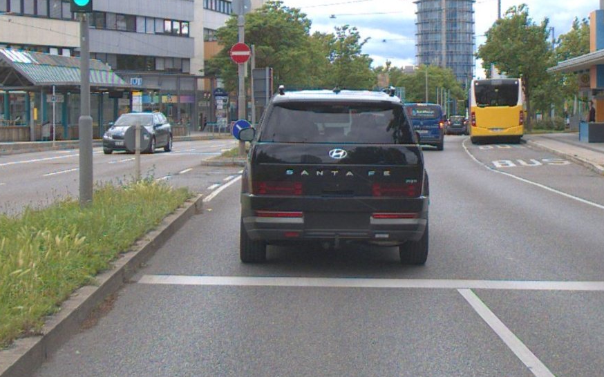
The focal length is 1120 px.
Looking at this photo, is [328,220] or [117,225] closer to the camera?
[328,220]

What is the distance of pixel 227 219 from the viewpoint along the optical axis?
52.5ft

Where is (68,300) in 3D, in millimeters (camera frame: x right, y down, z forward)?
(-1652, 745, 7995)

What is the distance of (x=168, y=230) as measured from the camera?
43.2 feet

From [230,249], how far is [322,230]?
2.90 m

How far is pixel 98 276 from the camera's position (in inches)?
354

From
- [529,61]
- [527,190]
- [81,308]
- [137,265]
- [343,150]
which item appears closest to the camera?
[81,308]

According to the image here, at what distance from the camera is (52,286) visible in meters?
8.23

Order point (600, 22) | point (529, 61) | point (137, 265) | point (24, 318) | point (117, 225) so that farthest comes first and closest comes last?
1. point (529, 61)
2. point (600, 22)
3. point (117, 225)
4. point (137, 265)
5. point (24, 318)

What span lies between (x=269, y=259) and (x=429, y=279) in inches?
64.0

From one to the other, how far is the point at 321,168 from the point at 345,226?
0.54m

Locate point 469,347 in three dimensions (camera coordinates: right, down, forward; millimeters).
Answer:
(1095, 990, 7360)

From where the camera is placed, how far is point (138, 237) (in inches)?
463

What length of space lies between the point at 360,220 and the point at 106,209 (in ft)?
13.8

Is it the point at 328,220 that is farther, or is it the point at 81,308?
the point at 328,220

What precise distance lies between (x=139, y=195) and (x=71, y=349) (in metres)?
8.24

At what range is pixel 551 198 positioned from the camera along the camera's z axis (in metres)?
20.4

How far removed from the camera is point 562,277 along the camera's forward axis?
1053 centimetres

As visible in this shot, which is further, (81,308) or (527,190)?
(527,190)

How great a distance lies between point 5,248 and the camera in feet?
29.1

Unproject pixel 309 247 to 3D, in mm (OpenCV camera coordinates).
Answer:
(73, 543, 10855)

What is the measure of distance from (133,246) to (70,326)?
12.1ft

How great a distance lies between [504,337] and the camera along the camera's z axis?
308 inches
